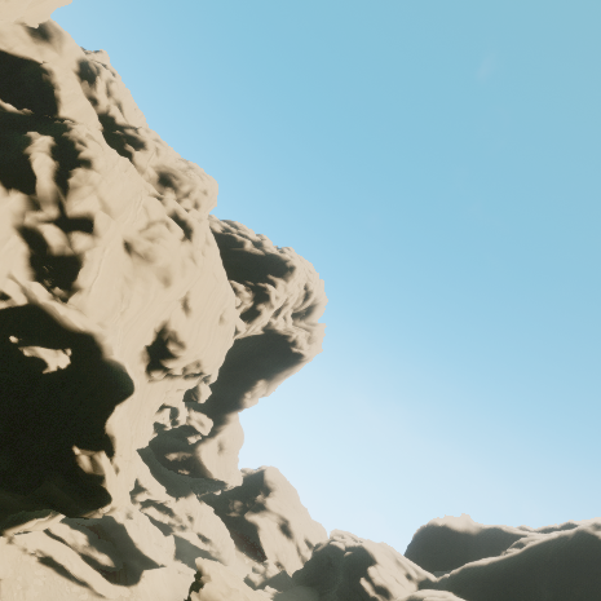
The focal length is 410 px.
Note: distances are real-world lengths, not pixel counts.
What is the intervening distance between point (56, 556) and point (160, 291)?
111 feet

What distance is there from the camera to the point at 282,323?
6354 centimetres

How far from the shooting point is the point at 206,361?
35.4 metres

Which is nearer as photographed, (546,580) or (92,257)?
(92,257)

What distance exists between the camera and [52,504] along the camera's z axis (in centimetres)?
2188

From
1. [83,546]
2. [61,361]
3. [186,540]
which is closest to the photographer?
[61,361]

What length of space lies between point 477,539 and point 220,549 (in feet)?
138

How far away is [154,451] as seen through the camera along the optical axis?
67.9 m

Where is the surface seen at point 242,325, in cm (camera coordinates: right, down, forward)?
(-653, 271, 4773)

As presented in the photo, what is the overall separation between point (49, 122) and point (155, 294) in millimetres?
19056

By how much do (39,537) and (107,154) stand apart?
39431 mm

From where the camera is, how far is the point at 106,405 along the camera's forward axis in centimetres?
2036

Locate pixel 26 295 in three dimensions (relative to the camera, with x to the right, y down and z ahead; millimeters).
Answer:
(-13748, -312, 21476)

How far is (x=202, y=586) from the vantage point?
80.3 ft

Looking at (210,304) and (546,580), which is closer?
(210,304)

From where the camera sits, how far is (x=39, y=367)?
62.7ft

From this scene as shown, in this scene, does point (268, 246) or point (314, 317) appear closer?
point (268, 246)

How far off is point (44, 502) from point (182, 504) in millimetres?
49188

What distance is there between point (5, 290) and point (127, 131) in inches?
1127

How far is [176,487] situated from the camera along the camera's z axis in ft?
223

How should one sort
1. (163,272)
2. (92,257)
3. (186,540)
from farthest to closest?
(186,540), (163,272), (92,257)

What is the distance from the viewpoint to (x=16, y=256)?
23.1m

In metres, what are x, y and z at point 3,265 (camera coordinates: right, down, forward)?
(-15.10, -1.83, 21.74)
